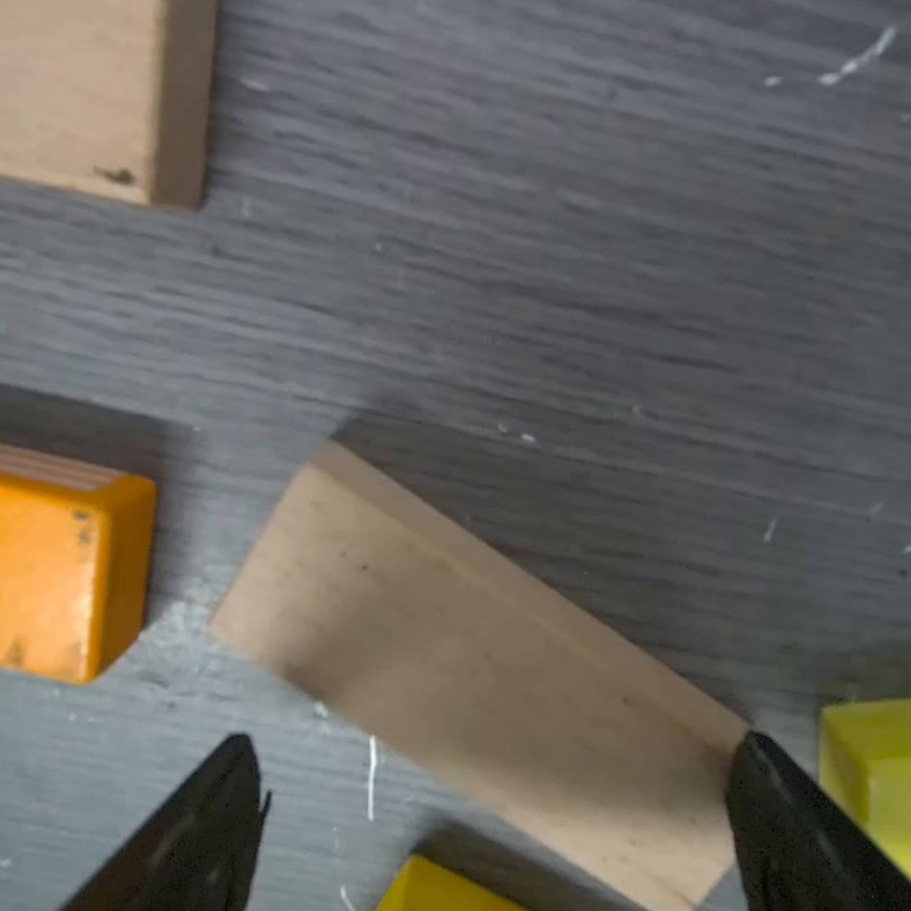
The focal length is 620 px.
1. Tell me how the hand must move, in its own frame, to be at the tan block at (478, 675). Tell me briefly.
I'd say 0.6 centimetres to the left, 1.2 centimetres up and 0.4 centimetres forward.
